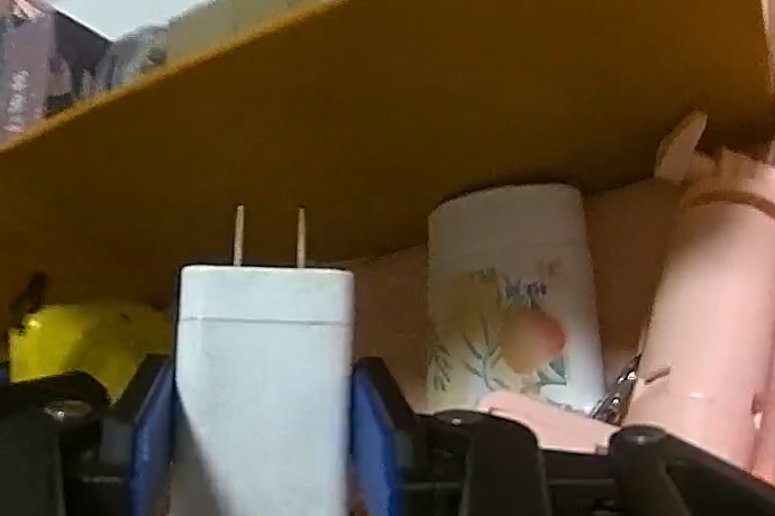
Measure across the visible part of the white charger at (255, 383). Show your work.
Actual size ~ 2.8 cm
Edge pixels: (175, 381), (348, 386)
Size in pixels = sqrt((348 - 175)**2 + (386 - 381)**2) = 173 px
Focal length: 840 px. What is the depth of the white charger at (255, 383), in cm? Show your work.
Depth = focal length * actual size / size in pixels = 840 * 2.8 / 173 = 13.6 cm
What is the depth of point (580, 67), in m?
0.155
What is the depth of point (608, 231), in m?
0.199
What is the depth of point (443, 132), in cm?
17.9
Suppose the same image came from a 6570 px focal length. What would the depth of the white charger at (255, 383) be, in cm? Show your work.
Depth = focal length * actual size / size in pixels = 6570 * 2.8 / 173 = 106.3 cm
